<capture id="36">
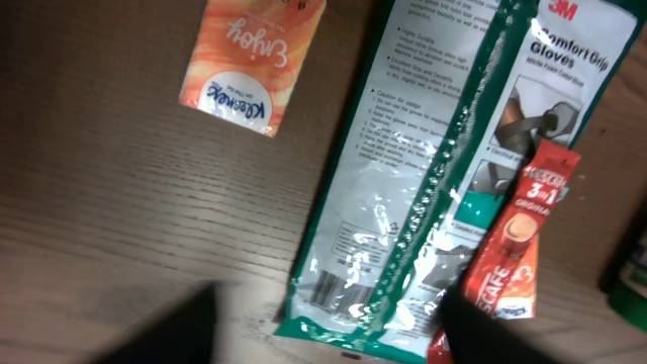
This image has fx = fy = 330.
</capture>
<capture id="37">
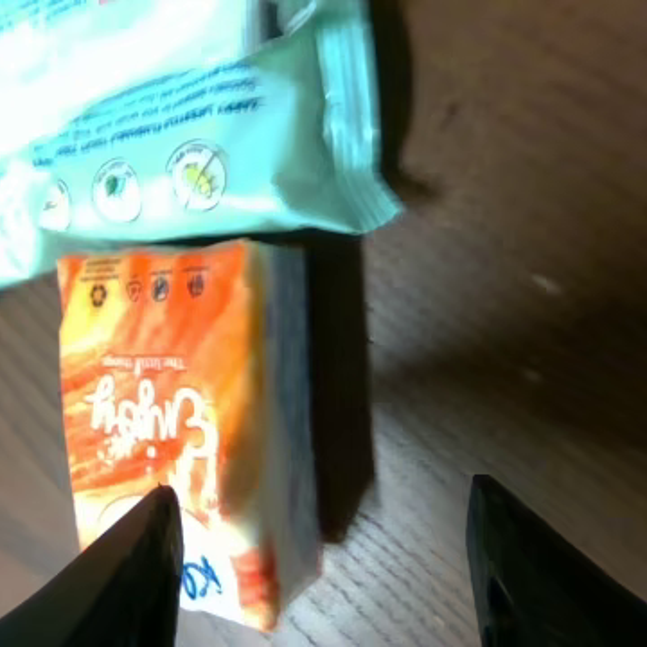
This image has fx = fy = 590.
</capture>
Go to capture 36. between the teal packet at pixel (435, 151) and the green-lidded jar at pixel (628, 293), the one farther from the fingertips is the green-lidded jar.
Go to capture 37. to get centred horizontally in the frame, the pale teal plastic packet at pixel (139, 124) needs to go right.
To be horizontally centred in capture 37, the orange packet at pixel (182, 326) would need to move right.
